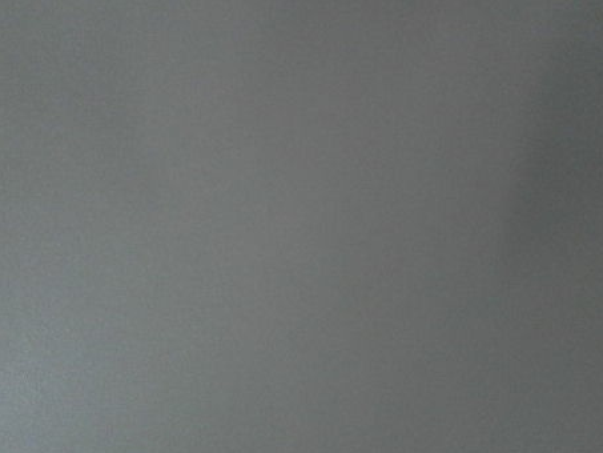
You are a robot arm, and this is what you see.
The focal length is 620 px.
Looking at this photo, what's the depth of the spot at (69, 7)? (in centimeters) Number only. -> 29.6
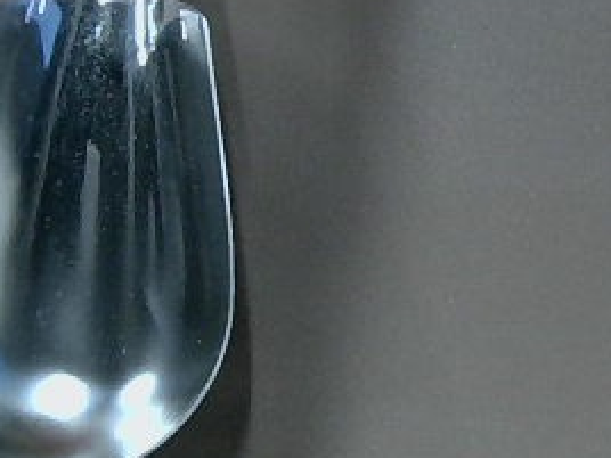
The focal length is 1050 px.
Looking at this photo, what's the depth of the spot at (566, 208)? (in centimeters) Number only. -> 31.1
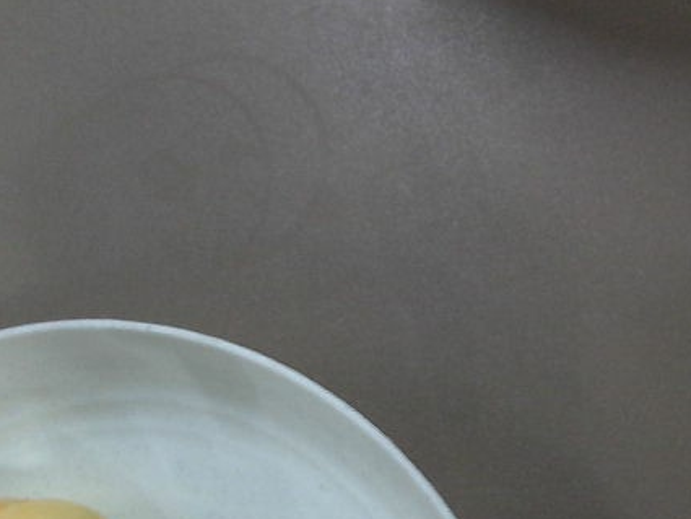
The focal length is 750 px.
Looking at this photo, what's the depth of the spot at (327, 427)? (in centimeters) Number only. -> 17.0
